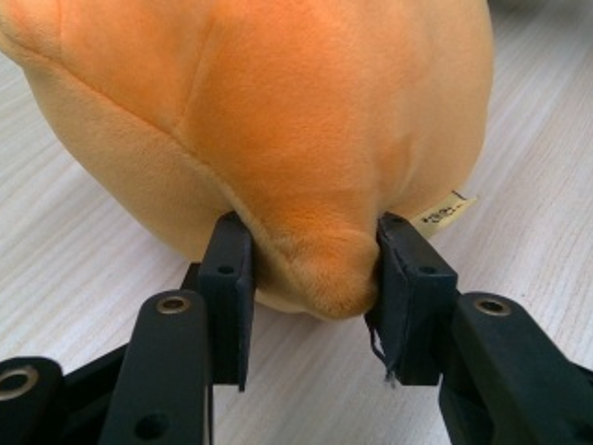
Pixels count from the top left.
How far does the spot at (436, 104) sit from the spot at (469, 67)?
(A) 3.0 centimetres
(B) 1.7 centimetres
B

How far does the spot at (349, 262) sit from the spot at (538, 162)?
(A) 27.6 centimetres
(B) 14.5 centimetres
B

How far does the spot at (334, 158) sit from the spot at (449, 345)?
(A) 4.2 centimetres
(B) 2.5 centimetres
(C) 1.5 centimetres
A

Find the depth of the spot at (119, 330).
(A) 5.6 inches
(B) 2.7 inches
A

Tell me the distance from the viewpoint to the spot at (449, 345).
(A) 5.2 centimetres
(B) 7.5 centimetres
B

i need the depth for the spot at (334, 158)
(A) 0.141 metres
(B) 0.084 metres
B

